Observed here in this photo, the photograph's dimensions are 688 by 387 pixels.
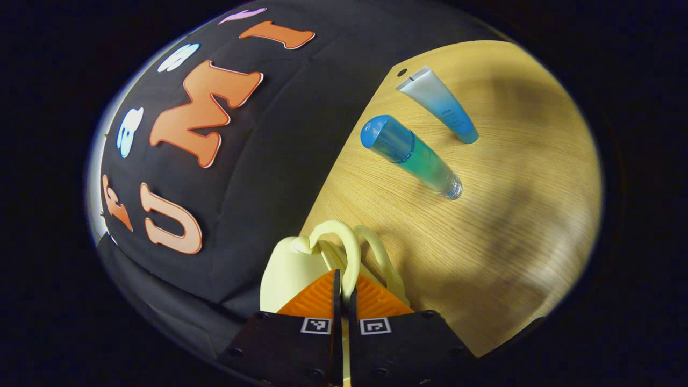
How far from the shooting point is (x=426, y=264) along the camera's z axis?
0.615 feet

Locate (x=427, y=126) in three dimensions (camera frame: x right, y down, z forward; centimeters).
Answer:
(15.6, -14.8, 26.9)

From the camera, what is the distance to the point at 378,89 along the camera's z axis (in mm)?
588

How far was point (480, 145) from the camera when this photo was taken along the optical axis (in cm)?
16.6

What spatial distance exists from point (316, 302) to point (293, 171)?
1.929 feet

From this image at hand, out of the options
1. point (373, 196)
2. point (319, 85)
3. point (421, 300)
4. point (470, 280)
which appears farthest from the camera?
point (319, 85)

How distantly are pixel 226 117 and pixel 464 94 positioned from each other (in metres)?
0.67

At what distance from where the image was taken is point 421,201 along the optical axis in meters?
0.24

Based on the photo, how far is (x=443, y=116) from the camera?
0.16 m

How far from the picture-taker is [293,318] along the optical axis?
6.3cm

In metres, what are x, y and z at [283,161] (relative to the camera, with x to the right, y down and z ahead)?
(-0.218, -0.145, 0.588)

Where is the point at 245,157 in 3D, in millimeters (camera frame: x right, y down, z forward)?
(-345, -158, 521)

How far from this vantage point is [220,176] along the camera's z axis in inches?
19.84

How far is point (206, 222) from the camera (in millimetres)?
526

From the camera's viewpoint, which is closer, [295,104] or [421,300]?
[421,300]

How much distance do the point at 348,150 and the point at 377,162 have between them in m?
0.24

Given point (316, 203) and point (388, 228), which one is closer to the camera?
point (388, 228)

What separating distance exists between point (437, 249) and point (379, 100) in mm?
574

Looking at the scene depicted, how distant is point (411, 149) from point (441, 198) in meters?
0.12

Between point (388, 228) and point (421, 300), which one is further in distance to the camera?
point (388, 228)

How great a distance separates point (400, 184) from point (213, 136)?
0.61 metres

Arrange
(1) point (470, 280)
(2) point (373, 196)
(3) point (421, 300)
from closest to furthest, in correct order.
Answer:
1. (1) point (470, 280)
2. (3) point (421, 300)
3. (2) point (373, 196)

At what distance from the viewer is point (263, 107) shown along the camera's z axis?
47.3cm
